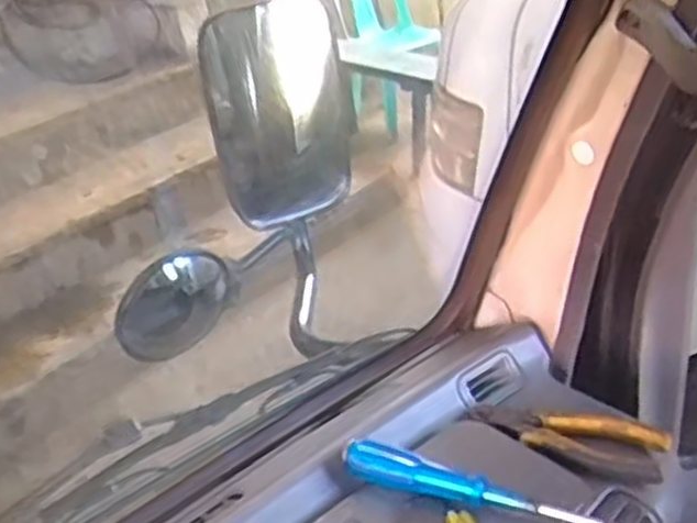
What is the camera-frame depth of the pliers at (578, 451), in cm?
66.8
